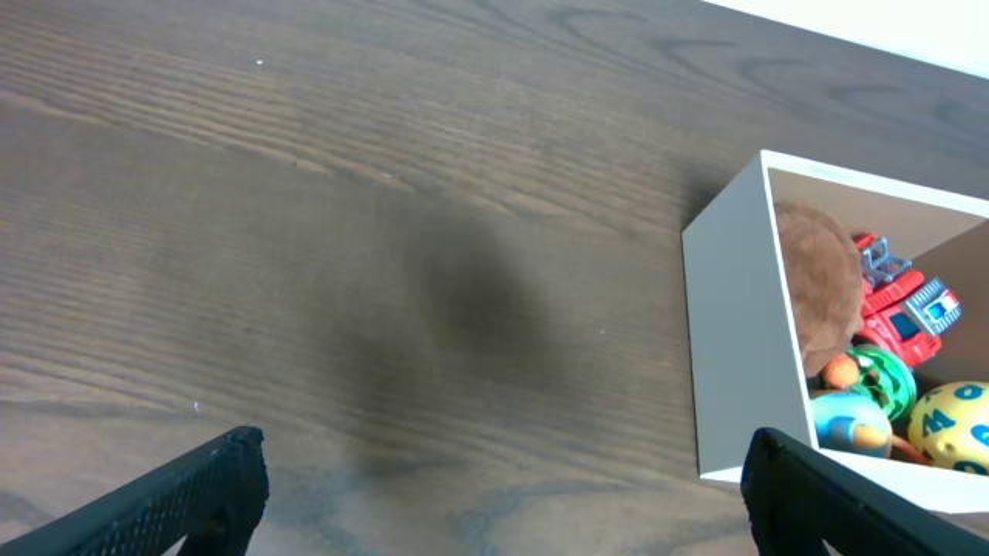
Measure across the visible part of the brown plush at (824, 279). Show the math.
Real size ~ 9.3 cm
Endpoints: (812, 208), (837, 353)
Size in pixels = sqrt((837 - 812)**2 + (353 - 208)**2) = 147 px
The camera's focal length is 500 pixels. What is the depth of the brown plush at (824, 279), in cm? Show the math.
Distance = focal length * real size / size in pixels = 500 * 9.3 / 147 = 31.6 cm
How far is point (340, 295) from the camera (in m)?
0.325
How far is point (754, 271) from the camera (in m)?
0.292
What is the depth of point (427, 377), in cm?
31.2
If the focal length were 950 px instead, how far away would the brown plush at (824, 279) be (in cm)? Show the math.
Distance = focal length * real size / size in pixels = 950 * 9.3 / 147 = 60.1 cm
